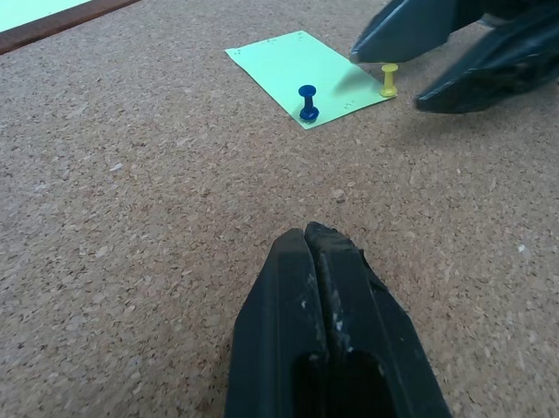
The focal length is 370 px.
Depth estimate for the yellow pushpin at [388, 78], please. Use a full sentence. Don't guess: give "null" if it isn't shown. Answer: Relative to the camera, the yellow pushpin at [388, 78] sits at a depth of 15.7 cm.
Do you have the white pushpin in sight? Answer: Nope.
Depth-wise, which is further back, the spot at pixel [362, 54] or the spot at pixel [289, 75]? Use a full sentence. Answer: Ranking the spot at pixel [362, 54] and the spot at pixel [289, 75] by depth, the farther comes out as the spot at pixel [289, 75].
